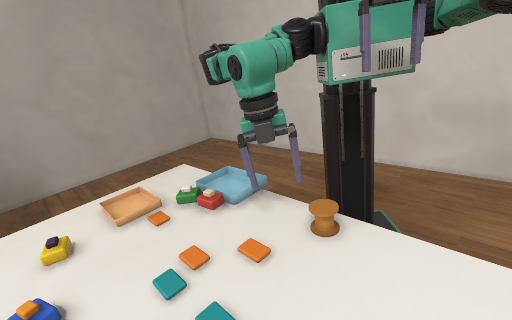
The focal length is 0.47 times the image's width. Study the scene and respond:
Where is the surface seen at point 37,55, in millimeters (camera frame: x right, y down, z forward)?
(-2287, -1094, 2631)

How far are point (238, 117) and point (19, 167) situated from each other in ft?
8.31

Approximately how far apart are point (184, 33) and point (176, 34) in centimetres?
13.4

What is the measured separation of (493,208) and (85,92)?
3895 mm

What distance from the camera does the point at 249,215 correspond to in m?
0.58

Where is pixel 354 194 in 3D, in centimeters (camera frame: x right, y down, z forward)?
(42.0, 14.7, 107.3)

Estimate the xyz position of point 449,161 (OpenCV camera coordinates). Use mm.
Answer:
(1505, 12, 1955)

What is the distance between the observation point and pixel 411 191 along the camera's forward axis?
5.997 feet

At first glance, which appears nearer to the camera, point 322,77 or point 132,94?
point 322,77

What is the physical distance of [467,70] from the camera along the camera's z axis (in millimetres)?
1697

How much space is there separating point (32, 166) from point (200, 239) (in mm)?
3203

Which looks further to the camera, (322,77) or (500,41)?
(500,41)

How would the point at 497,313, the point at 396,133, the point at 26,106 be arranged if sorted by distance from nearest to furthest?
the point at 497,313 < the point at 396,133 < the point at 26,106

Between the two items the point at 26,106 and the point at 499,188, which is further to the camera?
the point at 26,106

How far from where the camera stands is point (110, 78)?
3123 mm

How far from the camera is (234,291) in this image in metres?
0.39

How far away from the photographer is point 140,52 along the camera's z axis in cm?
331.8

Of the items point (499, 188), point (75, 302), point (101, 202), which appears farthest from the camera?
point (499, 188)

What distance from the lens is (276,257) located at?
44.2 cm

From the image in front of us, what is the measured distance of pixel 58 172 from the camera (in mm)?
2901

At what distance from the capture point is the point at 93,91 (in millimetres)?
3020

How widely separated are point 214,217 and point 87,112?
316.3 centimetres

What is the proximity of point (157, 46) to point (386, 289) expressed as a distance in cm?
387.8
